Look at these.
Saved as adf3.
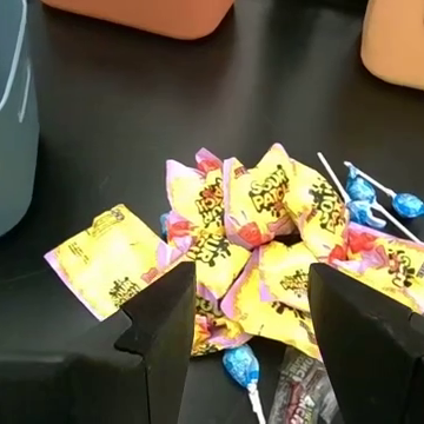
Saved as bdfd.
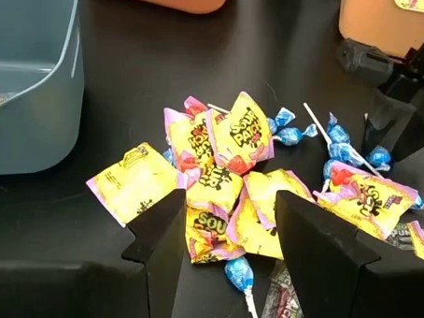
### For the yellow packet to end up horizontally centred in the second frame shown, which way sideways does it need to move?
Right.

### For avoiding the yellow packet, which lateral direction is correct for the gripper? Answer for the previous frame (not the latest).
Right.

